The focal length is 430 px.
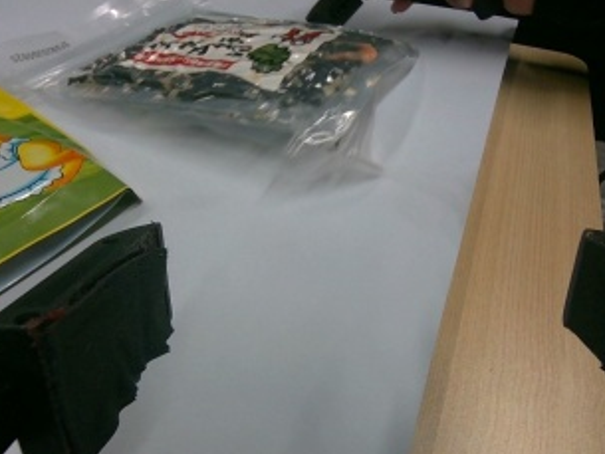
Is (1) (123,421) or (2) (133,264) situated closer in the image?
(2) (133,264)

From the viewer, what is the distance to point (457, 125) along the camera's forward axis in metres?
0.269

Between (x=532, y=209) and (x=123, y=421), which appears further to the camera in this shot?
(x=532, y=209)

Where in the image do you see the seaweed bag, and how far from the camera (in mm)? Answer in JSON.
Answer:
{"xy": [233, 60], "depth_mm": 283}

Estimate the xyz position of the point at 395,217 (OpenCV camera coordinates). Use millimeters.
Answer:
(46, -5, 209)

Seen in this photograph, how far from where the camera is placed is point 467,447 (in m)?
0.150

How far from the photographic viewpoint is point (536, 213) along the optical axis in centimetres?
24.0

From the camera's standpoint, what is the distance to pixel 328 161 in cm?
24.0

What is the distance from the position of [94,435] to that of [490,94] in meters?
0.313

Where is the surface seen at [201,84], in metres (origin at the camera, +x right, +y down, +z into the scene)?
(-0.061, -0.086, 0.264)

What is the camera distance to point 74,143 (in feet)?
0.731

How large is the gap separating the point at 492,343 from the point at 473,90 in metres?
0.198

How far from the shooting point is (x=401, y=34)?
372 mm

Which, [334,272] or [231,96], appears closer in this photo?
[334,272]

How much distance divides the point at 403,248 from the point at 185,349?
4.00 inches

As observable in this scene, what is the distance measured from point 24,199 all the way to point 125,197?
0.040 meters

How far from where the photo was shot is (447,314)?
19.1cm

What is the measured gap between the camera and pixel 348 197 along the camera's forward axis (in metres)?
0.219
